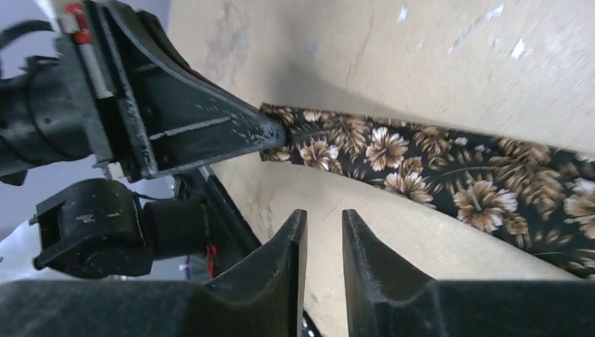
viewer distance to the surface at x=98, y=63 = 8.2 inches.
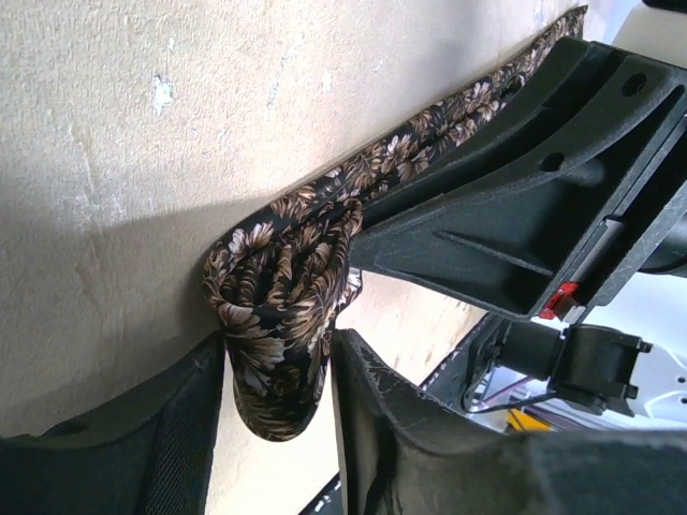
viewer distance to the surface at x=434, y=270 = 7.3 inches.
